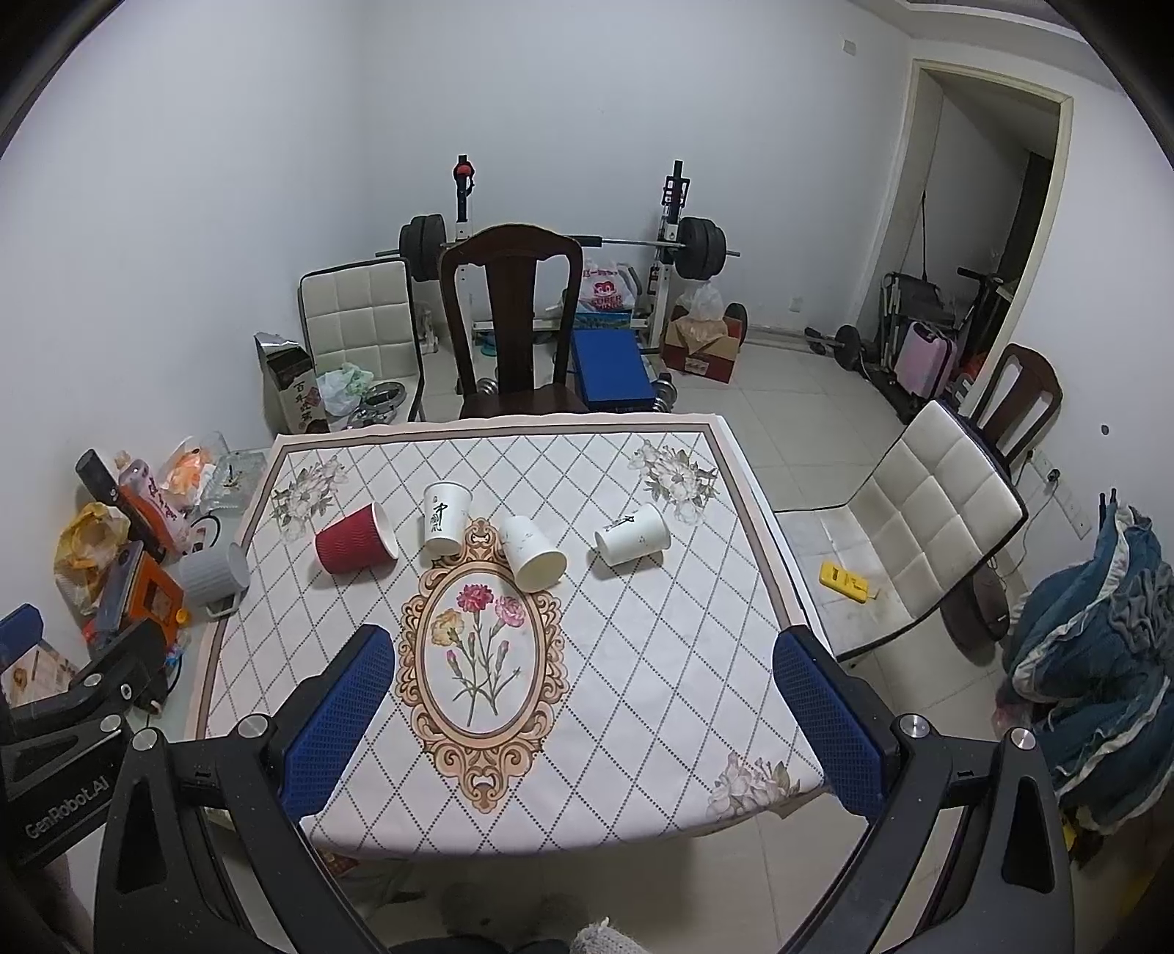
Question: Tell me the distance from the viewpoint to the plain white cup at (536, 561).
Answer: 56 cm

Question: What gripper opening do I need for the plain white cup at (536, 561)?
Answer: 6 cm

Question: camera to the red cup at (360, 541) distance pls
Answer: 55 cm

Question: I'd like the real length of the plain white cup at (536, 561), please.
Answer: 10 cm

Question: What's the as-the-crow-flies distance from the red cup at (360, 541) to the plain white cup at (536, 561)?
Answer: 24 cm

